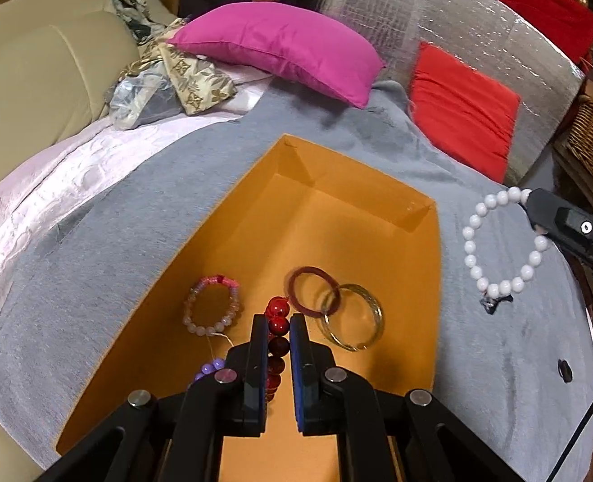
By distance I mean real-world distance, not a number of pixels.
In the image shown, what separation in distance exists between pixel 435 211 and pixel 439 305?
130 millimetres

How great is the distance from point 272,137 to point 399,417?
0.43m

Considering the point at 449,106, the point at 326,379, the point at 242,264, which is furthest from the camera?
the point at 449,106

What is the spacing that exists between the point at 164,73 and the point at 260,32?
0.645 ft

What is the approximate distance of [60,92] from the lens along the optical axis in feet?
0.95

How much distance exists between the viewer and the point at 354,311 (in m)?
0.24

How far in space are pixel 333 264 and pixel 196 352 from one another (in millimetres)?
155

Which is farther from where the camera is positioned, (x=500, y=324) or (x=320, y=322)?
(x=500, y=324)

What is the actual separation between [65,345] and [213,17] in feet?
1.81

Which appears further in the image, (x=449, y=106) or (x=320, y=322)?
(x=449, y=106)

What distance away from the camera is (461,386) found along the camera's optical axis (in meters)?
0.22

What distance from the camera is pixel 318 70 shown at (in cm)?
37.1

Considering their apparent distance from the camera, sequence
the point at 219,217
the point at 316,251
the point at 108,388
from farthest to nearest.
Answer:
1. the point at 316,251
2. the point at 219,217
3. the point at 108,388

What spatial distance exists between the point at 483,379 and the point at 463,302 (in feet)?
0.33

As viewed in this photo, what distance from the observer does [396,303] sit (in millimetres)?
263

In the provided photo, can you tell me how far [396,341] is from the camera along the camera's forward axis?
23.3 centimetres

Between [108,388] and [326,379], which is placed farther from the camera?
[108,388]

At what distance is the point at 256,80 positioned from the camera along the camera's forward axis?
490mm

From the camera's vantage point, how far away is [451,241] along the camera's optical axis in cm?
35.8

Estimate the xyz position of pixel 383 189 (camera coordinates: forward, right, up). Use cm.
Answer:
(31.4, 10.4, 6.1)

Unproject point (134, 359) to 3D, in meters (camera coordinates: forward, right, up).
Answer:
(0.153, -0.110, -0.081)

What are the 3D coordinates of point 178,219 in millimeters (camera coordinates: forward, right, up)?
(271, -123, 24)

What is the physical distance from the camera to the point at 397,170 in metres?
0.46
